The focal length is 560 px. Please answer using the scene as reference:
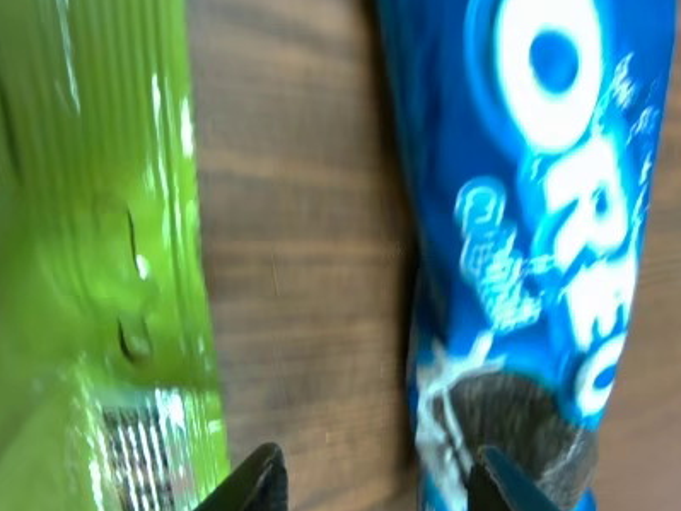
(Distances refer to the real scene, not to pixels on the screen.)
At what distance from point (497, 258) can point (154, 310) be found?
71mm

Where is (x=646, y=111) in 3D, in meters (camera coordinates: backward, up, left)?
(-0.126, 0.034, -0.072)

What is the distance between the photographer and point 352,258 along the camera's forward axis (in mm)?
135

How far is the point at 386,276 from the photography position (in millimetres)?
142

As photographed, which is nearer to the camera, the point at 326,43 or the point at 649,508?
the point at 326,43

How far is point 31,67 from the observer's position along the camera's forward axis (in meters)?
0.081

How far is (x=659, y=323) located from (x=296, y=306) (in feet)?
0.563

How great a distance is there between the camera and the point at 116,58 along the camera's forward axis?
86 millimetres

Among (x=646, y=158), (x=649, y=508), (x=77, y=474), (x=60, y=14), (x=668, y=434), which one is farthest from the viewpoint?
(x=649, y=508)

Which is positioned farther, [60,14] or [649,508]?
[649,508]

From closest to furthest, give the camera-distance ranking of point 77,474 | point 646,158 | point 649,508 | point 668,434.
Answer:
point 77,474, point 646,158, point 668,434, point 649,508

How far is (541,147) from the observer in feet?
0.365

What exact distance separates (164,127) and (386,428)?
0.364 ft

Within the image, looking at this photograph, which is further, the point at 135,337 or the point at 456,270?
the point at 456,270

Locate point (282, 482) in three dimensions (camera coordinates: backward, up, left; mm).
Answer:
(-94, -39, 10)

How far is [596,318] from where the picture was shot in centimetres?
13.6

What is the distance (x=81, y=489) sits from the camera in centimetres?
10.3

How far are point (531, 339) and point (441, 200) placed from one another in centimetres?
4.4

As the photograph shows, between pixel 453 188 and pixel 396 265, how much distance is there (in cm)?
3.5

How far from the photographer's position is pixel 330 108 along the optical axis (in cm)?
11.8

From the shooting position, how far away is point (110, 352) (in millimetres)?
98

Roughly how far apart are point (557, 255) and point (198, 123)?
8.1cm

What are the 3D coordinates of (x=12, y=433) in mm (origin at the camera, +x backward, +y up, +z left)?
(-94, -30, 54)
